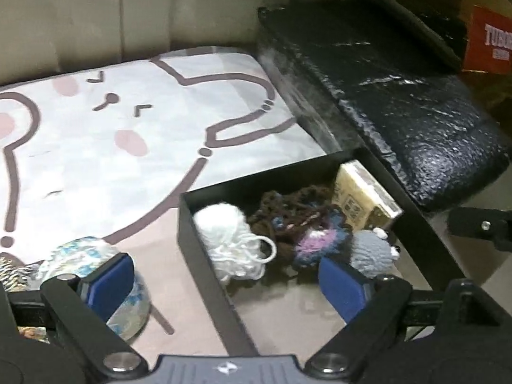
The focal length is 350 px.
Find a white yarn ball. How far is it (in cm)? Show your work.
Pixel: (233, 249)
Endpoints: (222, 203), (253, 279)
Apparent size = sqrt((253 - 222)^2 + (279 - 203)^2) = 82 px
Real size ≈ 6.5 cm
Depth = focal length * real size / apparent size = 350 * 6.5 / 82 = 27.7 cm
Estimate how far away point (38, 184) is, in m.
0.327
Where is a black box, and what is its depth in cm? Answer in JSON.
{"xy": [425, 246], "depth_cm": 28.8}
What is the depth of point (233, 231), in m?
0.268
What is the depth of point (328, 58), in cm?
40.5
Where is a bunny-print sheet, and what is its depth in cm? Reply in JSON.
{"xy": [21, 170], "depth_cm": 33.4}
